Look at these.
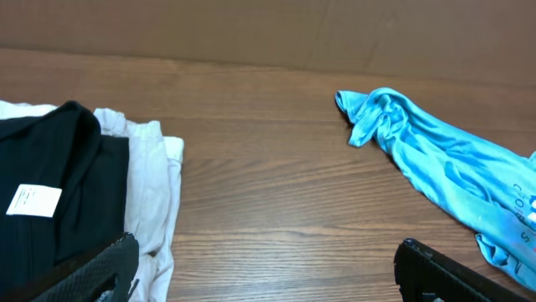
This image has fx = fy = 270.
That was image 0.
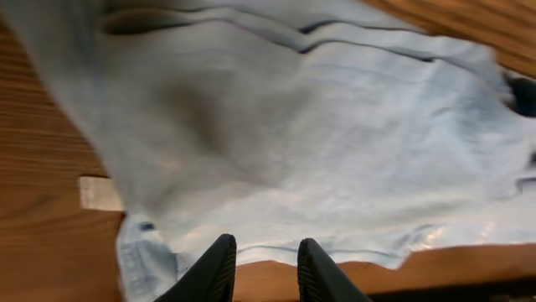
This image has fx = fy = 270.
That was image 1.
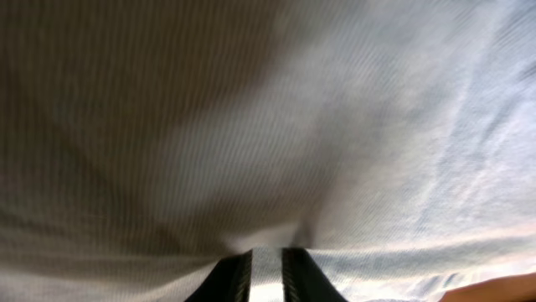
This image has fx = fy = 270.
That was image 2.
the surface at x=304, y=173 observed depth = 74 mm.
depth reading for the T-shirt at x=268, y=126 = 61 mm.
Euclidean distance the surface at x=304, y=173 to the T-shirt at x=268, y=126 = 20 mm.
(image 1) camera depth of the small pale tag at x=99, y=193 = 141 mm.
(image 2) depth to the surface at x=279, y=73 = 53 mm.
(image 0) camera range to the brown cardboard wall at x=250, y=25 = 533 mm.
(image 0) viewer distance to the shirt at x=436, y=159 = 496 mm.
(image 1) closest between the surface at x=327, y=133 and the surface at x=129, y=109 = The surface at x=129, y=109.
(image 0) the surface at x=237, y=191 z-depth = 422 mm.
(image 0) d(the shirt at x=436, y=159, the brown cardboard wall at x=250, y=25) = 434 mm.
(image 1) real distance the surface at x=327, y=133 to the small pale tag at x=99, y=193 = 120 mm.
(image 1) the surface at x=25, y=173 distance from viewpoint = 124 mm.
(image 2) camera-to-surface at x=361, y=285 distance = 142 mm.
